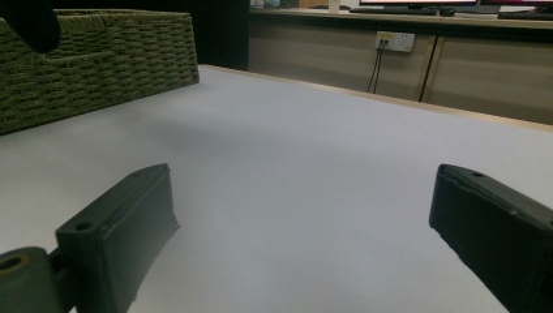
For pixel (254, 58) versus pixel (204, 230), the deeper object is pixel (254, 58).
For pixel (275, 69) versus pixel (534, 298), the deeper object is pixel (275, 69).
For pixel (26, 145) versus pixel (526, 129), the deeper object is pixel (526, 129).
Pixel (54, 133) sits 33.0 cm from the camera.
